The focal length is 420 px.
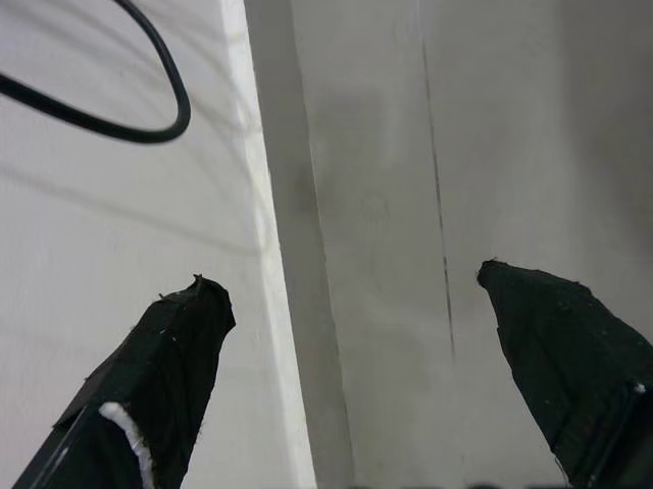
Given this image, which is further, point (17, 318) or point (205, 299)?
point (17, 318)

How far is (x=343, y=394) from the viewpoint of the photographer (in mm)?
555

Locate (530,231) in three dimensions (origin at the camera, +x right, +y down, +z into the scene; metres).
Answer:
(0.190, -0.017, 0.402)

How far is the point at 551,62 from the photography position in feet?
1.196

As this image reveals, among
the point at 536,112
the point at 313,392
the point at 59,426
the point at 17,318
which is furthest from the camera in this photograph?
the point at 313,392

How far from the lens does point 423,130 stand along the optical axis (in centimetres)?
43.6

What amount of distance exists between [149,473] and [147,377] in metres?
0.016

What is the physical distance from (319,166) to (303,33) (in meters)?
0.153

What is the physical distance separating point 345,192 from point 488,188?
163 millimetres

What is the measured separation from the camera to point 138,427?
0.062 m

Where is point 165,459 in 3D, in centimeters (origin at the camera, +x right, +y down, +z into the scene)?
(-2.8, 3.5, 6.9)

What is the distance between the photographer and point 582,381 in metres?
0.070

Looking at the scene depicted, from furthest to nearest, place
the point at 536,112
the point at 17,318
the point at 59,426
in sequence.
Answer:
the point at 536,112 > the point at 17,318 > the point at 59,426

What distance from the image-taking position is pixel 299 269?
0.490 metres

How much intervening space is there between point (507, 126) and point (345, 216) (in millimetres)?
202

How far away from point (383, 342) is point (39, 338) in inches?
14.07

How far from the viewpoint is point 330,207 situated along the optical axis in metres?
0.513

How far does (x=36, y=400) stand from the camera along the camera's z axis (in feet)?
0.839

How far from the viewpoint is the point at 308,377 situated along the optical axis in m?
0.497

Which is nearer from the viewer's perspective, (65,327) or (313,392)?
(65,327)

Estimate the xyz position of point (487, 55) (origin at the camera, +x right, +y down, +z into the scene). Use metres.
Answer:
(0.145, -0.183, 0.390)

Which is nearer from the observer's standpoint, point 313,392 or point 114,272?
point 114,272

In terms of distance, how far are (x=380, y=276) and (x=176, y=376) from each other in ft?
1.419
